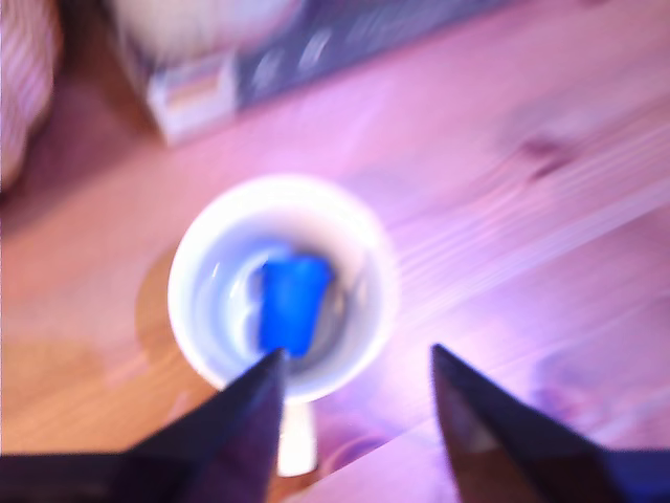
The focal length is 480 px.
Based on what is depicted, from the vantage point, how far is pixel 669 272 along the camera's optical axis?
0.932ft

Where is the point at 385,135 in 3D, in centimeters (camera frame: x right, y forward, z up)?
(3.1, 28.0, 6.8)

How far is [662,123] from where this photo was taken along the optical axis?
0.31 meters

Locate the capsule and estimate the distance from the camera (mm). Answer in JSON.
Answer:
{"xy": [291, 305], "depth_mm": 213}

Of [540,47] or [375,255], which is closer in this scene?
[375,255]

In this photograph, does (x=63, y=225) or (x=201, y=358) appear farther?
(x=63, y=225)

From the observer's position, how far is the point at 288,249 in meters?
0.23

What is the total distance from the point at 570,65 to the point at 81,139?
0.30 metres

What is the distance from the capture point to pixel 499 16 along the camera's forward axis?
0.31 m

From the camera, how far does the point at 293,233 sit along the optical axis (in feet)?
0.70

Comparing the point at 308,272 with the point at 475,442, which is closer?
the point at 475,442

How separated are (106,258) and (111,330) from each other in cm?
3.7

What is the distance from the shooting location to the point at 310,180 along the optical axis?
0.880 feet

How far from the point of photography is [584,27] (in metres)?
0.31

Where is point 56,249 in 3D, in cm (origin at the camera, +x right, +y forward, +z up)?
(-14.1, 24.3, 0.1)

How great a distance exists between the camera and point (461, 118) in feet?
0.95

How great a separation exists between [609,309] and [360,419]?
157 mm

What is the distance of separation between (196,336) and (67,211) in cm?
12.5
